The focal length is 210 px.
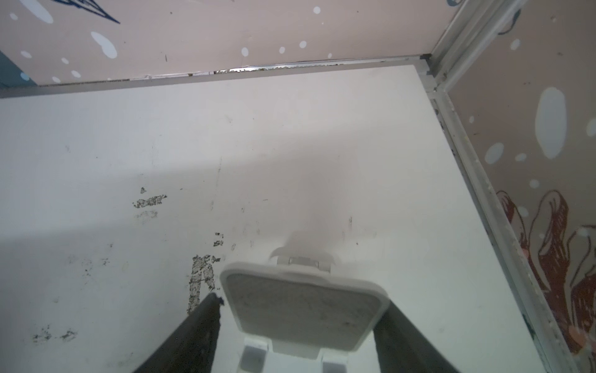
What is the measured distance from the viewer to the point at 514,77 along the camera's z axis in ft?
0.80

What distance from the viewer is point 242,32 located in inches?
10.30

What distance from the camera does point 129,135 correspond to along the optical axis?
0.23m

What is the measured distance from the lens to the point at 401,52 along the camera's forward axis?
1.027 ft

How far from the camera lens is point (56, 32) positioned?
235 millimetres

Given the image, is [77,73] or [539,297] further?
[77,73]

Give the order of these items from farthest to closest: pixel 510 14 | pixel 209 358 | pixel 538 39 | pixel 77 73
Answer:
pixel 77 73 → pixel 510 14 → pixel 538 39 → pixel 209 358

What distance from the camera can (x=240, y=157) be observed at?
231mm

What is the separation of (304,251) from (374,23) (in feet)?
0.92

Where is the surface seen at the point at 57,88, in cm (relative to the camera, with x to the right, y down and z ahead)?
(-31.6, -11.7, 27.5)

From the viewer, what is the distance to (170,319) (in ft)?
0.58

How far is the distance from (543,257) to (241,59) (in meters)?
0.43

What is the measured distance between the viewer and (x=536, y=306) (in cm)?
23.0

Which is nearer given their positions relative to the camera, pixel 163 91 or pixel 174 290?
pixel 174 290

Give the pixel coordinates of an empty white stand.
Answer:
(303,307)

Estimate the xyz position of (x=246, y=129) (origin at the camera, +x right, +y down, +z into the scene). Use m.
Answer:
(-0.058, -0.058, 0.244)

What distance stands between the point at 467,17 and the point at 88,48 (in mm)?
471

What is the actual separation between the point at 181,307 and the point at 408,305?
19.9cm
